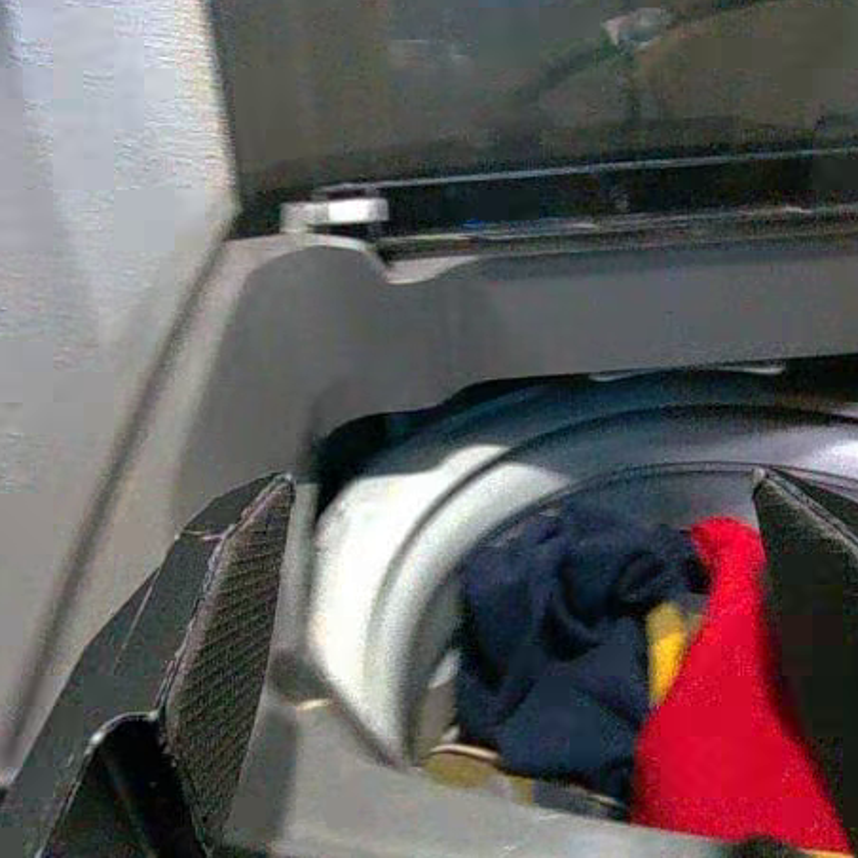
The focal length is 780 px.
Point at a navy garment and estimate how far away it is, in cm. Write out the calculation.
Pixel: (562, 591)
Endpoints: (519, 774), (595, 507)
Apparent span = sqrt((595 - 519)^2 + (774 - 507)^2) = 278 px
Actual span: about 14.0 cm
Depth = focal length * actual span / apparent span = 780 * 14.0 / 278 = 39.3 cm
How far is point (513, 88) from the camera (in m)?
0.350
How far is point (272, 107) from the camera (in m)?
0.338
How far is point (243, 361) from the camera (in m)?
0.270
